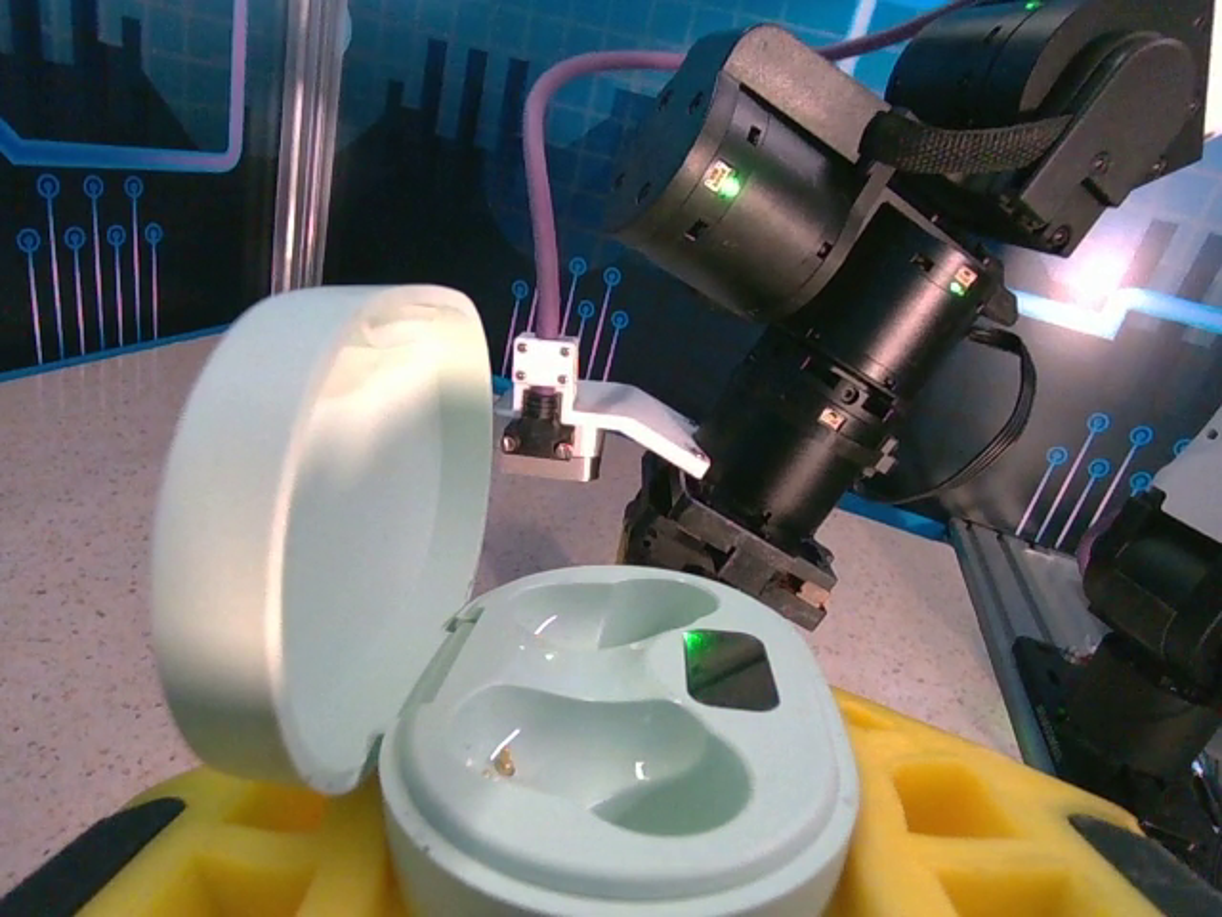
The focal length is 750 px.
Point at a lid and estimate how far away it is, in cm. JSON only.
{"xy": [325, 505], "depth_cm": 6.4}
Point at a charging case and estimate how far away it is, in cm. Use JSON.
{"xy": [569, 763], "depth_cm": 6.1}
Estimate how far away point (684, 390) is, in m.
0.754
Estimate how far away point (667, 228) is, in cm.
20.4
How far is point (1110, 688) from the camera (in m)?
0.394
